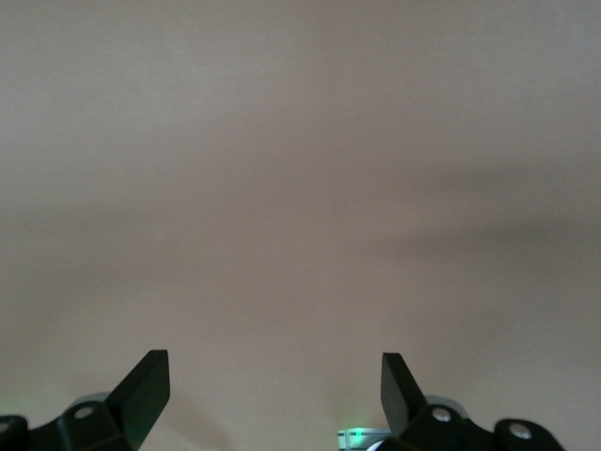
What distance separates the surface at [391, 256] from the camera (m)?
0.561 m
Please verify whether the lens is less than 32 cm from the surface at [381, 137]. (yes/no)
no
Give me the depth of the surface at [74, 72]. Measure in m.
0.516 m
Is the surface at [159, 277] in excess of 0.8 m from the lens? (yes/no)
no
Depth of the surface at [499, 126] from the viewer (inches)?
19.3 in
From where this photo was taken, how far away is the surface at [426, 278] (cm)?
56.7 cm
